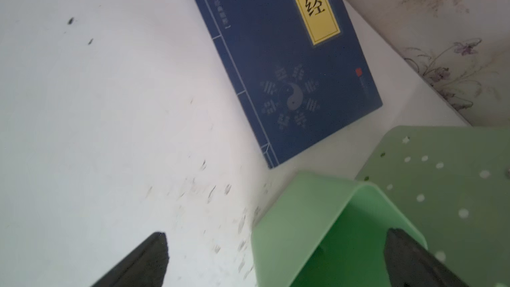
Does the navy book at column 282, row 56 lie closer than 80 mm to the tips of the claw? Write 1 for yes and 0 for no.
0
